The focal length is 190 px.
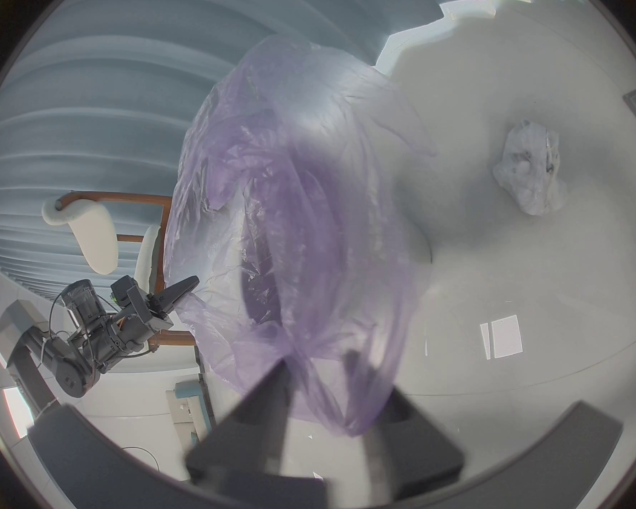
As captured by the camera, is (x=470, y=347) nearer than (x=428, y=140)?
Yes

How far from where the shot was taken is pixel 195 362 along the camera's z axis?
3.00m

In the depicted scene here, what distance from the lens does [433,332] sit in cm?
25.5

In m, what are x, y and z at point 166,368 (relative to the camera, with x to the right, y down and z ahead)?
(-2.959, 2.159, 2.626)

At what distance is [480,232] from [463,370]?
0.21m

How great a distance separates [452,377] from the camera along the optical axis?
0.702 ft

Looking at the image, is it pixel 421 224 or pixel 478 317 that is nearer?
pixel 478 317

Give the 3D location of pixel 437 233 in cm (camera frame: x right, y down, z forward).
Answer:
(19.9, -3.6, 27.6)

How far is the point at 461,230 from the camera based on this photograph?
0.798 feet

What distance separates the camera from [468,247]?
0.23m

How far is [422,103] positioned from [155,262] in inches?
29.22

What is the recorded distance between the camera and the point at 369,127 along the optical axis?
402mm

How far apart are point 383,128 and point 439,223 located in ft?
0.87

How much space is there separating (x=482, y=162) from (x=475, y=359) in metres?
0.30

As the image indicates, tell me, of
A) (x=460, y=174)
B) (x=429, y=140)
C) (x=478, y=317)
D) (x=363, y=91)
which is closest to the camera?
(x=478, y=317)

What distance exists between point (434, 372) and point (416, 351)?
0.05 m

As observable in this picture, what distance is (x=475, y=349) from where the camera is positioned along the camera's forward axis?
0.20 metres

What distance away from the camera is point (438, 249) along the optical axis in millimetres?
273

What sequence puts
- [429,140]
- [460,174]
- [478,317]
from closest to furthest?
[478,317] < [460,174] < [429,140]

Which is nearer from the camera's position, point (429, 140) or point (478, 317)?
point (478, 317)

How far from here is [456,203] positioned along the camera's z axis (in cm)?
25.2

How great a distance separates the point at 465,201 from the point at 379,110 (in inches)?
12.38

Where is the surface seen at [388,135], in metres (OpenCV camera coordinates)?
(0.155, -0.266, 0.358)
